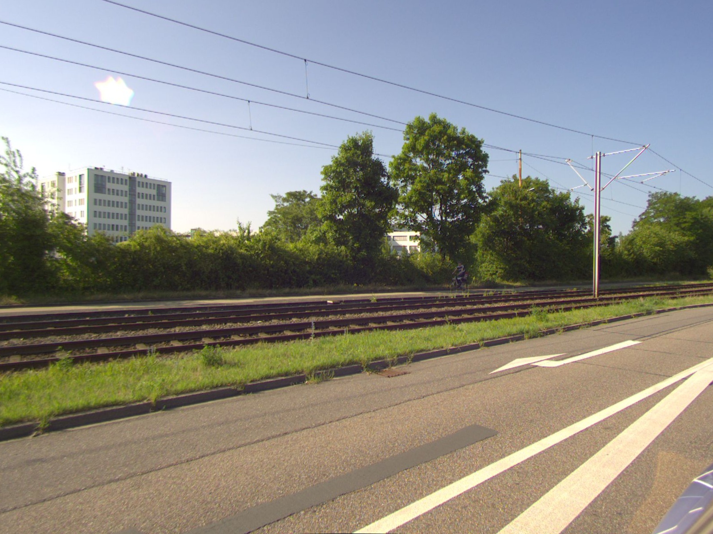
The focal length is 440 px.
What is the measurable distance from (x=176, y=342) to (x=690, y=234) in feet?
232

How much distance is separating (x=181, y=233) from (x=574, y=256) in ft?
117

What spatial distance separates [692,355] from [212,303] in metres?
14.6

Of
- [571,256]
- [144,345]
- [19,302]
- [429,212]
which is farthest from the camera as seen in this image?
[571,256]

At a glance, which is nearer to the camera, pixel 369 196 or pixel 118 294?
pixel 118 294

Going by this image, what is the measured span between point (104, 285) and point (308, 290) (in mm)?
9411

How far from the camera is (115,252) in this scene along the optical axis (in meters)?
19.3

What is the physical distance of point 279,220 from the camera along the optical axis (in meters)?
74.3

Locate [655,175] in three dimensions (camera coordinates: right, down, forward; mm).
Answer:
(14156, -4172, 21010)

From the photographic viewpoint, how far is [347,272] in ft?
86.1

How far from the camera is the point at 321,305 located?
1581 centimetres

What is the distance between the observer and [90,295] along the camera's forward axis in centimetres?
1794

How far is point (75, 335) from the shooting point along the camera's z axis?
392 inches

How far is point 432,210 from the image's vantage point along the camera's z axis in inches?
1269

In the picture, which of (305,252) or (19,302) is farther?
(305,252)

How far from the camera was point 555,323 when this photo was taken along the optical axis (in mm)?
10819

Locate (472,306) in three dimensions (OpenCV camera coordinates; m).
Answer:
(4.43, 1.45, 16.95)

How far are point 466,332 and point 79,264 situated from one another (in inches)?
639

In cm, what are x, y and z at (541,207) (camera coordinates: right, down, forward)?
(1485, -464, 3556)

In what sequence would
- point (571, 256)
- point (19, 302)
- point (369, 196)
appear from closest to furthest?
point (19, 302)
point (369, 196)
point (571, 256)

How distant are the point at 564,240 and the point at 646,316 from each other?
2972cm

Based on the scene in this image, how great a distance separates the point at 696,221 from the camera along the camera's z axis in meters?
60.2

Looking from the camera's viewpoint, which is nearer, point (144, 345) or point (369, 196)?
point (144, 345)
